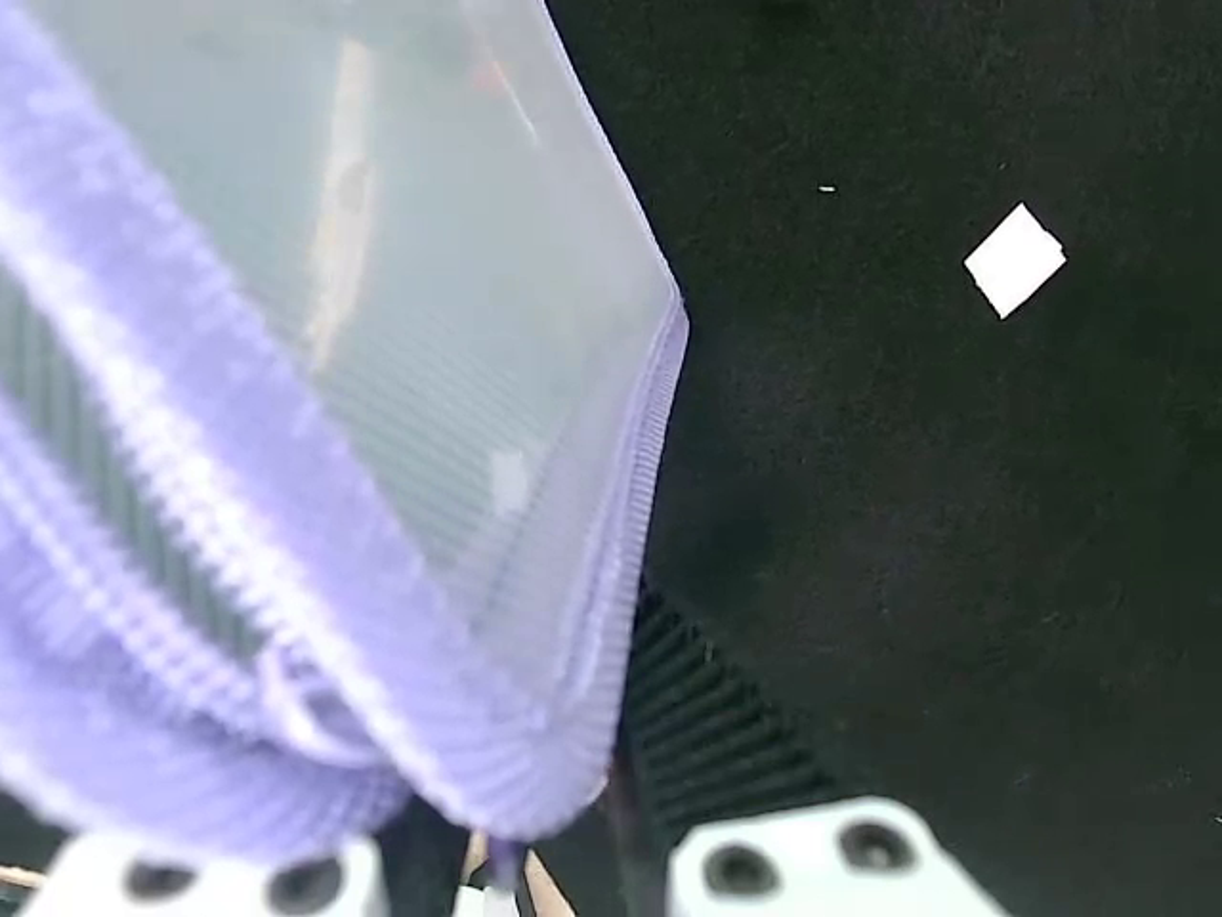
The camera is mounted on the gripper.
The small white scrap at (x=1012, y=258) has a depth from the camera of 25.1 cm.
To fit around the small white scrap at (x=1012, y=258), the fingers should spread 2.5 cm.
